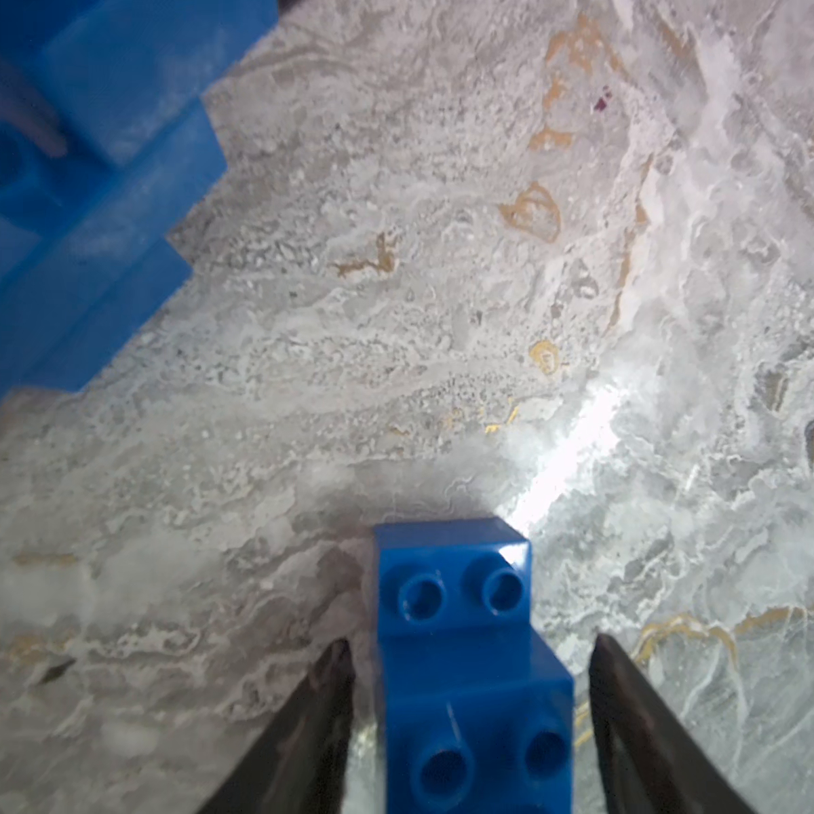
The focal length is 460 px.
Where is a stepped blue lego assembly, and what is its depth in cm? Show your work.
Location: (476, 680)
Edges: (381, 674), (561, 664)
Size in the image = √((561 − 381)² + (674 − 664)²) = 180 px
Real size ≈ 3.1 cm
Distance from the camera = focal length × real size ÷ size in the image = 460 × 3.1 ÷ 180 = 7.9 cm
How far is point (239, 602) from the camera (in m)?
0.099
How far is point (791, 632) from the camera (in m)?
0.140
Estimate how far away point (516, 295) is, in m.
0.116
